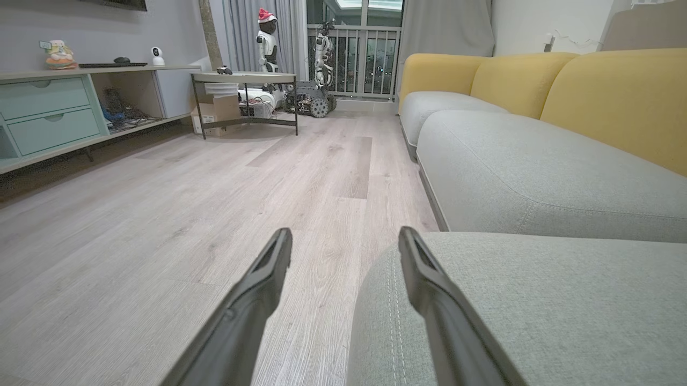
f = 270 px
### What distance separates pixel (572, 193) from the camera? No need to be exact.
Its depth is about 52 centimeters.

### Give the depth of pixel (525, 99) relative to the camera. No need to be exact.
The depth is 150 centimeters.

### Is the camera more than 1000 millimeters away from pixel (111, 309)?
no

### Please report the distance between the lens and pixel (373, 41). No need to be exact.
Estimated at 349 centimeters.

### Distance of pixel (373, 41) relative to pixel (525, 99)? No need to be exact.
Around 255 centimeters, point to point.

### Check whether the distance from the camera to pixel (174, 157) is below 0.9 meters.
no

